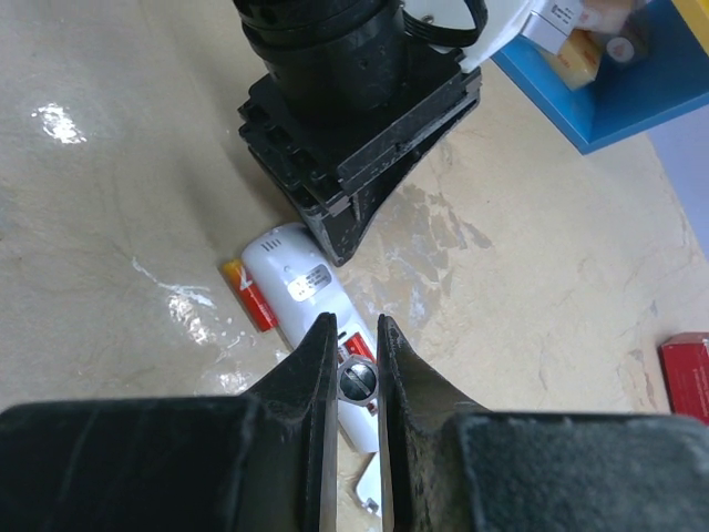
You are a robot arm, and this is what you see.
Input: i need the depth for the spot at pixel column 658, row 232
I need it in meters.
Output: 0.524 m
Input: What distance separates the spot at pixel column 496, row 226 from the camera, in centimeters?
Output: 36.6 cm
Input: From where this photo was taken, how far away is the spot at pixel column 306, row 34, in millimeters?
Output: 140 mm
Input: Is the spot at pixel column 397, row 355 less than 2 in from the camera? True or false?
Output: false
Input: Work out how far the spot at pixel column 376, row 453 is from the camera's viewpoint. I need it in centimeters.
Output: 26.8 cm
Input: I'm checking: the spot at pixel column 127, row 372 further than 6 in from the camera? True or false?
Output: true
